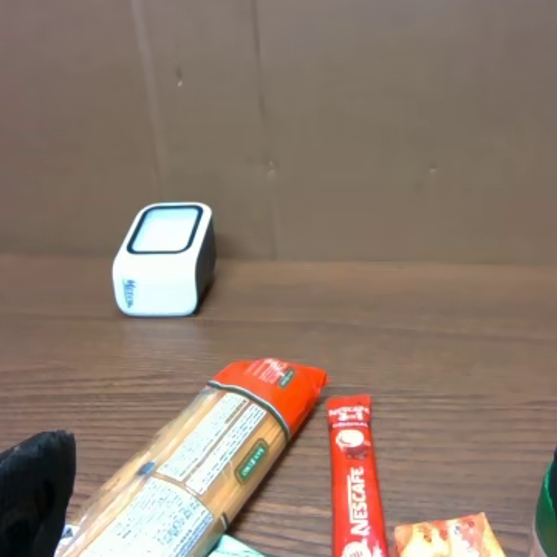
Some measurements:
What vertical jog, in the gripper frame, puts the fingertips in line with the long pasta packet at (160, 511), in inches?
Down 5.9 inches
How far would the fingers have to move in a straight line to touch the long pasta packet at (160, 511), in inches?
8.1 inches
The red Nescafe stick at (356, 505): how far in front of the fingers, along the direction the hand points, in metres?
0.139 metres
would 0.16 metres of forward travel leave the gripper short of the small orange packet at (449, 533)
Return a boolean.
False
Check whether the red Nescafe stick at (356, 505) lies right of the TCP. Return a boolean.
True
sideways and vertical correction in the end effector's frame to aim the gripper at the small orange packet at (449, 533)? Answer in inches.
Right 2.7 inches and down 6.0 inches
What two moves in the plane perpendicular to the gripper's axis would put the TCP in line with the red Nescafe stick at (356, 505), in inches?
Right 1.0 inches and down 6.8 inches
